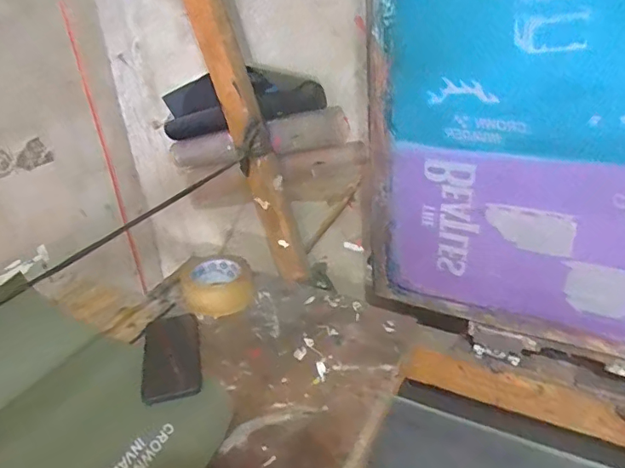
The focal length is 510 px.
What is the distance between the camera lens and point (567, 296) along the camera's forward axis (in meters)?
0.604

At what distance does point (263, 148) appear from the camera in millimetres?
774

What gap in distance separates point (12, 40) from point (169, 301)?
0.459 m

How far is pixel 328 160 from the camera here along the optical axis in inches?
29.99

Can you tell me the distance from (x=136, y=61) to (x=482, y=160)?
25.04 inches

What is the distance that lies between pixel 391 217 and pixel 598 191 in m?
0.229

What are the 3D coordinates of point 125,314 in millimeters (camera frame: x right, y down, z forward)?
(-297, 128, 802)

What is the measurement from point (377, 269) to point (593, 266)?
10.17 inches

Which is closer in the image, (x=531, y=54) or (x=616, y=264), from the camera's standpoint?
(x=531, y=54)

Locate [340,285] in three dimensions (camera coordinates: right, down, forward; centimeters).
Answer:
(4.7, 8.9, 87.9)

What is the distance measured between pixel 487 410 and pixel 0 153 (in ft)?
2.656

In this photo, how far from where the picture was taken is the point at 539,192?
552mm

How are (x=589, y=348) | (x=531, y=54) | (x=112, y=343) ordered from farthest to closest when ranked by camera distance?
(x=112, y=343) → (x=589, y=348) → (x=531, y=54)

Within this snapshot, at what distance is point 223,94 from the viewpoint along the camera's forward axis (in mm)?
768

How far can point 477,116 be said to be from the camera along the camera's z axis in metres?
0.536

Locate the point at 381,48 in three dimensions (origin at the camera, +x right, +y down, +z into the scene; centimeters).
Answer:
(7.1, -19.5, 53.8)

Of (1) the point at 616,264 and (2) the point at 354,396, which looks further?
(2) the point at 354,396

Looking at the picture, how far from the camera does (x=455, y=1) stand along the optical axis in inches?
19.20

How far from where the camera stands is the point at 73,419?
655 millimetres

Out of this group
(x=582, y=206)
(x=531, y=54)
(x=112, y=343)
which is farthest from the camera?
(x=112, y=343)

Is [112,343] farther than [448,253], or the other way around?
[112,343]

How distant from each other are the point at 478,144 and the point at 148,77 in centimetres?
63.3

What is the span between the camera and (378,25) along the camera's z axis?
1.720ft
